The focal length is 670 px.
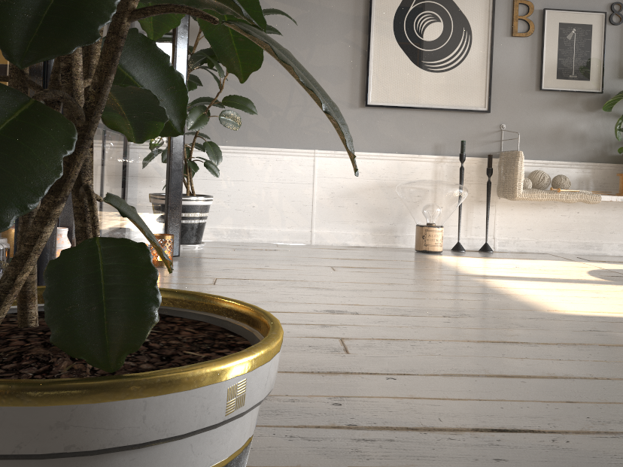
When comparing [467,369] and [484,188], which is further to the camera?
[484,188]

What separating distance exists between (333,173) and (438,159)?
0.68 metres

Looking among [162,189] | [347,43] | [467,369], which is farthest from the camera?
[347,43]

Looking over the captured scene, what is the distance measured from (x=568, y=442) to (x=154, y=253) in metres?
2.17

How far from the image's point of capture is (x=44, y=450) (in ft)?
1.36

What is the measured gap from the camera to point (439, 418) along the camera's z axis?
1.24 meters

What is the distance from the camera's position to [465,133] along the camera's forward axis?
427 cm

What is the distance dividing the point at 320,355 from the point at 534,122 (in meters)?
3.20

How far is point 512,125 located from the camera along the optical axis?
4.30m

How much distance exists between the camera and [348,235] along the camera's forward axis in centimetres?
425

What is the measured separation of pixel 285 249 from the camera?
3.89 metres

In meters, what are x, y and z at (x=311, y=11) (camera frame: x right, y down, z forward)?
(0.00, -1.40, 4.12)

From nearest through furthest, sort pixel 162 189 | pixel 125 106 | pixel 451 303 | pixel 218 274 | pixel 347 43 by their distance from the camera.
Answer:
pixel 125 106
pixel 451 303
pixel 218 274
pixel 162 189
pixel 347 43

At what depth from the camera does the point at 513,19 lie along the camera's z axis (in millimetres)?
4223

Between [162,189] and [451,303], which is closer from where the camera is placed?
[451,303]

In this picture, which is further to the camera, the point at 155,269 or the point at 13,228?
the point at 13,228

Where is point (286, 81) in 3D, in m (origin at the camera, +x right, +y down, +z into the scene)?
(-0.16, -0.96, 4.14)

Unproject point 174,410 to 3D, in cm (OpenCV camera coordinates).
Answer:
(-9, 12, 45)

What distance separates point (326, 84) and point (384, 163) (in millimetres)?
624

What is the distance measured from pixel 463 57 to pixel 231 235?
186cm

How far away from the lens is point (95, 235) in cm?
47

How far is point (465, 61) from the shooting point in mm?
4209

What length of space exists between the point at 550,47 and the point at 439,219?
4.60ft
